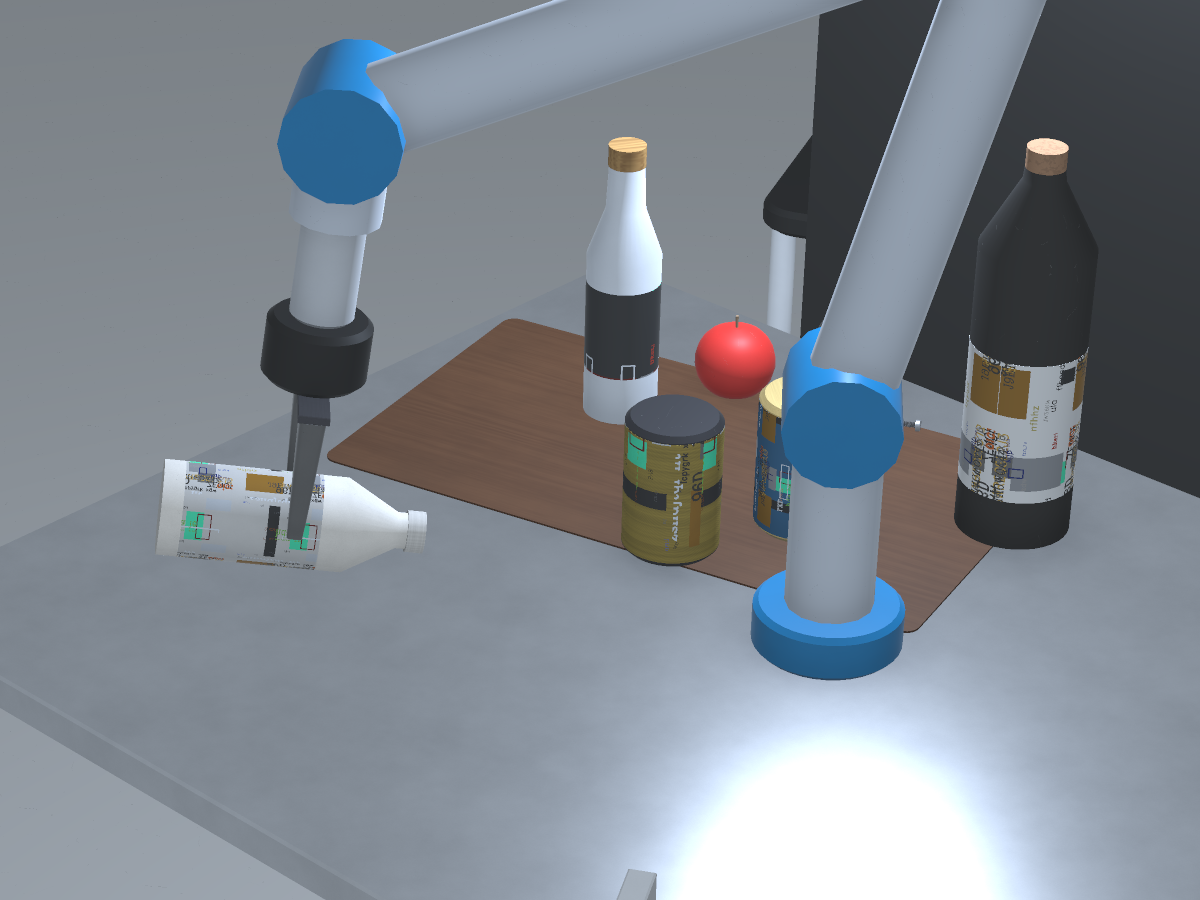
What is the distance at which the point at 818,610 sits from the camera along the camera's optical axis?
2.290m

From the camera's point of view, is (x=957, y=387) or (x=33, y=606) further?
(x=957, y=387)

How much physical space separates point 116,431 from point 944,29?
2184mm

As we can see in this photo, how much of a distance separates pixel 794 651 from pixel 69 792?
1331mm

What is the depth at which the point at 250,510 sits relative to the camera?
2279 mm

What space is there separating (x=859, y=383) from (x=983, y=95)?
0.709 ft

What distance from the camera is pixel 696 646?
7.652 feet

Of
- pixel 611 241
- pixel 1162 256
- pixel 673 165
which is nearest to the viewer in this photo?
pixel 611 241

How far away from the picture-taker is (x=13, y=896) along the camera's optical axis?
3.244 m

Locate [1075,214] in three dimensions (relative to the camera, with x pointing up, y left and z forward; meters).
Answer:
(0.170, -0.344, 2.360)

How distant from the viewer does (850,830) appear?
7.014 ft

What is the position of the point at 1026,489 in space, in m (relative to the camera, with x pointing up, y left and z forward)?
(-0.030, -0.319, 2.436)

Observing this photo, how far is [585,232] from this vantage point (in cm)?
465.2

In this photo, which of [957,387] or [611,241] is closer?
[611,241]

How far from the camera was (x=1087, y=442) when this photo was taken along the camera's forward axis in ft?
9.806

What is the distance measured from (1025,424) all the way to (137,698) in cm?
68.0

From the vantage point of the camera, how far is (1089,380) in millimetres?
2962

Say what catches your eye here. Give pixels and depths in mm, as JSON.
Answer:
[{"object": "can", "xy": [672, 480], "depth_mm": 2387}]
